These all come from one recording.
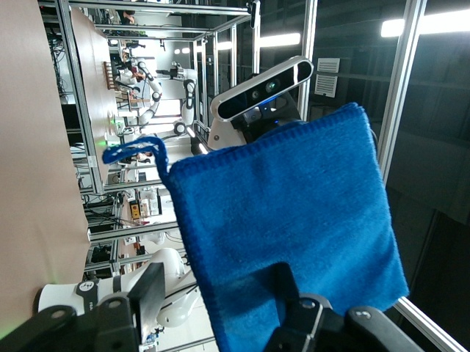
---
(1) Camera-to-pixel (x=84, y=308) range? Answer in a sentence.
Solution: Seen from the camera, pixel (x=84, y=308) lies at a depth of 0.754 m.
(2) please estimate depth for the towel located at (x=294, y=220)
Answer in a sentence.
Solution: Judging by eye, the towel located at (x=294, y=220) is 0.149 m from the camera.
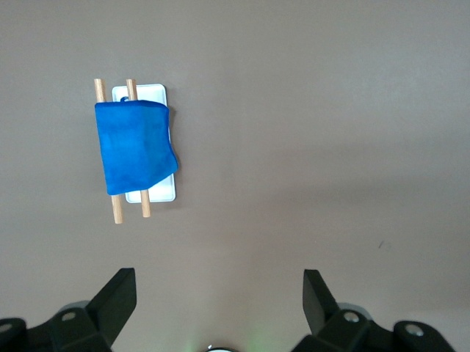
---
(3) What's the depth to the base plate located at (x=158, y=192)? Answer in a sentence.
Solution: The camera is separated from the base plate located at (x=158, y=192) by 0.606 m.
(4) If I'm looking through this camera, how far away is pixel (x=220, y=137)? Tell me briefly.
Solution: The picture puts pixel (x=220, y=137) at a depth of 0.588 m.
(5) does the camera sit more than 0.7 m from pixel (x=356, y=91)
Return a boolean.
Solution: false
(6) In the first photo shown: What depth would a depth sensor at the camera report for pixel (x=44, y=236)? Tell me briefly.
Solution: Pixel (x=44, y=236) is at a depth of 0.848 m.
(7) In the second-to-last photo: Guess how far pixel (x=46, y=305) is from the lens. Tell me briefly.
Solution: The z-distance from the camera to pixel (x=46, y=305) is 0.731 m.
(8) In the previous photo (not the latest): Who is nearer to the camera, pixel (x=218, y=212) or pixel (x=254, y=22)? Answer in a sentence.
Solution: Weighing pixel (x=218, y=212) against pixel (x=254, y=22) for camera distance, the nearer is pixel (x=218, y=212).
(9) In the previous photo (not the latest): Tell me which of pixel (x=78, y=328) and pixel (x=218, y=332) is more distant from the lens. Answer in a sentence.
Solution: Given pixel (x=78, y=328) and pixel (x=218, y=332), the farther one from the lens is pixel (x=218, y=332).
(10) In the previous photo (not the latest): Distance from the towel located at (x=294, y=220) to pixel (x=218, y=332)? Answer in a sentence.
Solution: Taking depth into account, pixel (x=218, y=332) and the towel located at (x=294, y=220) are 0.068 m apart.
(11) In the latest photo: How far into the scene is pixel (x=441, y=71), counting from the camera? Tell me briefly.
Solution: The camera sees pixel (x=441, y=71) at a depth of 0.555 m.
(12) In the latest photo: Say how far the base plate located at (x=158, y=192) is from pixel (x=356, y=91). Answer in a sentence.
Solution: distance from the base plate located at (x=158, y=192) to pixel (x=356, y=91) is roughly 0.456 m
